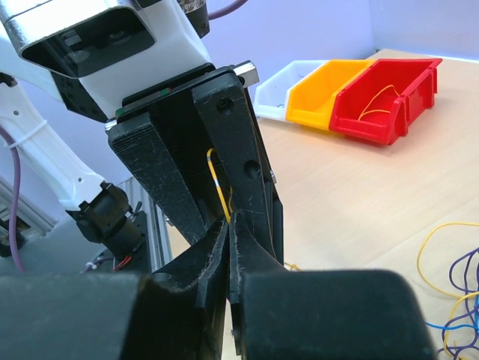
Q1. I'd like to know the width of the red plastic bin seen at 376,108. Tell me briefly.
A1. My estimate is 15.8cm.

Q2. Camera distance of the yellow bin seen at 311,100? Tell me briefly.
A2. Somewhere near 67.2cm.

